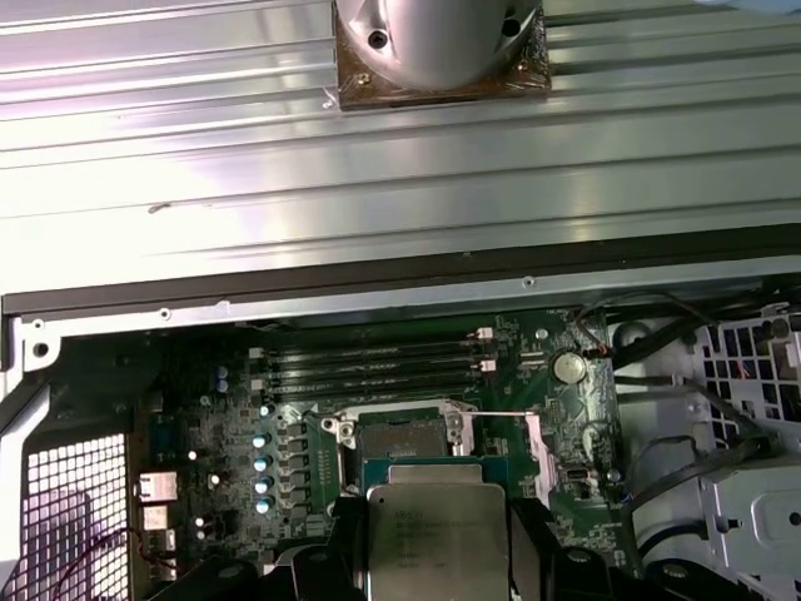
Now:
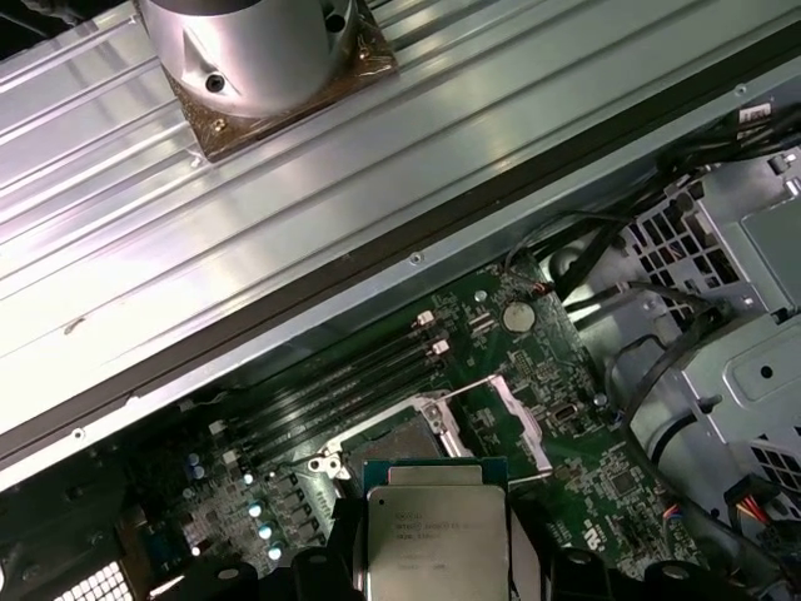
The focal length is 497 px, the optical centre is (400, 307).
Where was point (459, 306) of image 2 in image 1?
[518, 335]
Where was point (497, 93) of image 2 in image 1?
[632, 152]
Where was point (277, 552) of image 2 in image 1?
[263, 487]
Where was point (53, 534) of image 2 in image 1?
[92, 388]
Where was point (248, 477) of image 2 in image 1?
[264, 409]
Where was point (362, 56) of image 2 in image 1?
[520, 68]
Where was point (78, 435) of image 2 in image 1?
[164, 314]
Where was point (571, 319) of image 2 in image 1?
[616, 390]
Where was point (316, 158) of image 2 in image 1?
[438, 144]
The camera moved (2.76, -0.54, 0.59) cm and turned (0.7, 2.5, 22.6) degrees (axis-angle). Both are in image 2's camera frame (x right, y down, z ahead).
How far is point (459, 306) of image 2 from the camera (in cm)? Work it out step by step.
Match in image 1: (518, 335)
Lens distortion: small
Corrected for the turn = (518, 335) rotated by (-0.7, -2.5, -22.6) degrees = (499, 298)
Shift in x = 499 - 459 = 40 px
Pixels from centre = 499 - 400 = 99 px
Depth = (focal length * move right - pixels from centre * move ahead) / shift = (497 * 2.76 - 99 * 0.59) / 40 = (1371.72 - 58.41) / 40 = 1313.31 / 40 = 32.8 cm
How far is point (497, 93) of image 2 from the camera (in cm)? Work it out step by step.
Match in image 1: (632, 152)
Lens distortion: small
Corrected for the turn = (632, 152) rotated by (-0.7, -2.5, -22.6) degrees = (532, 90)
Shift in x = 532 - 497 = 35 px
Pixels from centre = 532 - 400 = 132 px
Depth = (focal length * move right - pixels from centre * move ahead) / shift = (497 * 2.76 - 132 * 0.59) / 35 = (1371.72 - 77.88) / 35 = 1293.84 / 35 = 37.0 cm
